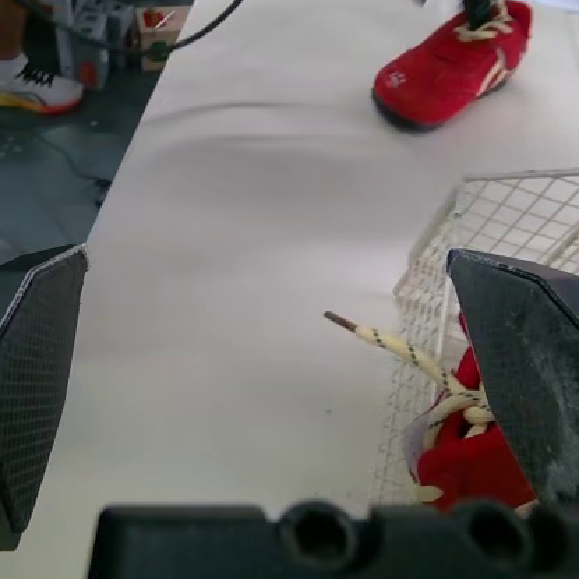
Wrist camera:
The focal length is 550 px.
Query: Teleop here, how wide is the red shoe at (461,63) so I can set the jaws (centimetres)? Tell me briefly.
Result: The true width of the red shoe at (461,63) is 6.6 cm.
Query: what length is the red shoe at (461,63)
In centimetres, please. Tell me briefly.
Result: Measured along its longest side, the red shoe at (461,63) is about 15.3 cm.
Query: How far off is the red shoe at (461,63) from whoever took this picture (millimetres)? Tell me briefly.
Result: Looking through the camera, the red shoe at (461,63) is about 429 mm away.
